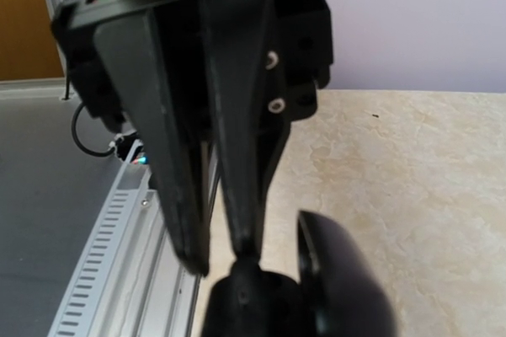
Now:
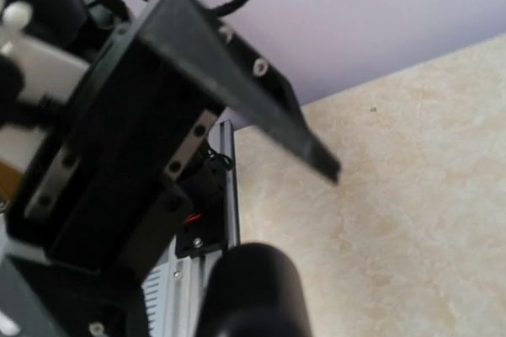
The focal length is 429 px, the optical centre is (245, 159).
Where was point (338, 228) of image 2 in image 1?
[315, 210]
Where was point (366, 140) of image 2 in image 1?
[362, 140]
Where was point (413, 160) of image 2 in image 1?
[401, 173]
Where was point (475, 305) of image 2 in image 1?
[425, 318]
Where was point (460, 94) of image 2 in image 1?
[459, 131]
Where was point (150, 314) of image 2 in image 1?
[106, 233]
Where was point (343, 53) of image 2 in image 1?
[363, 55]
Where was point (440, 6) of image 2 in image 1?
[467, 46]
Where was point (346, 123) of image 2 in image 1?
[346, 119]
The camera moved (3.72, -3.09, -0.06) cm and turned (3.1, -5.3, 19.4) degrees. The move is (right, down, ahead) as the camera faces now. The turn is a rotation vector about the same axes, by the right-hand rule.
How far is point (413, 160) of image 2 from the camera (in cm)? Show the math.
Match in image 1: (401, 173)
Lens distortion: too large to triangulate
Estimated depth ≈ 50.9 cm
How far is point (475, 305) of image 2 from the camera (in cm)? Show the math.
Match in image 1: (425, 318)
Lens distortion: too large to triangulate
Estimated depth ≈ 33.3 cm
